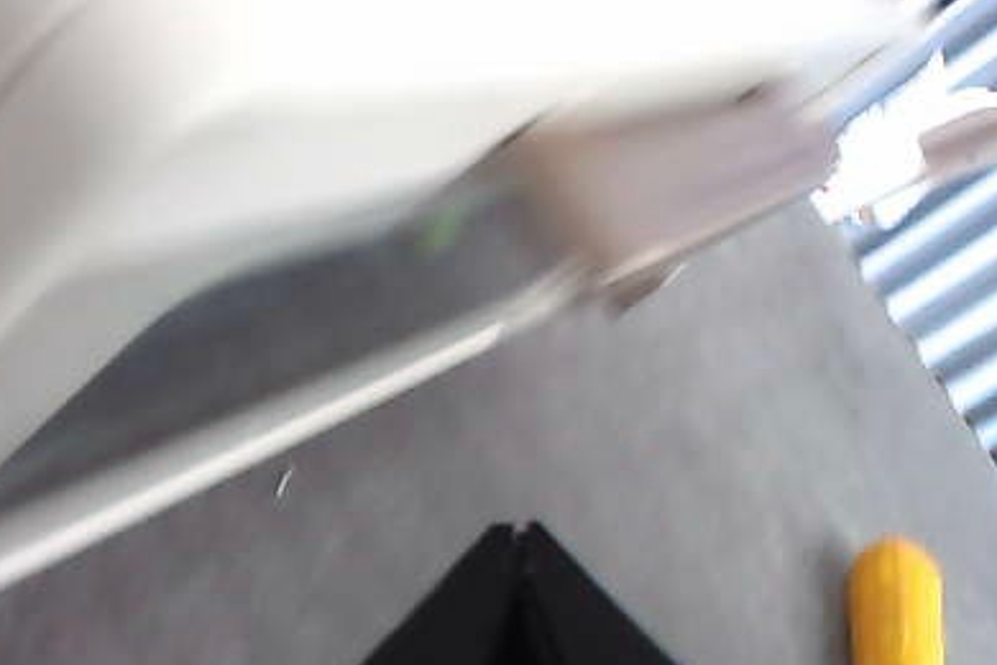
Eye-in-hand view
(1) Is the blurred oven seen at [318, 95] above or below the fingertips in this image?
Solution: above
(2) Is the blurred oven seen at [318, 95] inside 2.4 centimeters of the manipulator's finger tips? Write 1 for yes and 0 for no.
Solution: 0
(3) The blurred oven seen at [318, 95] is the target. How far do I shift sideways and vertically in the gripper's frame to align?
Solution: 2.0 centimeters to the left, 5.3 centimeters up
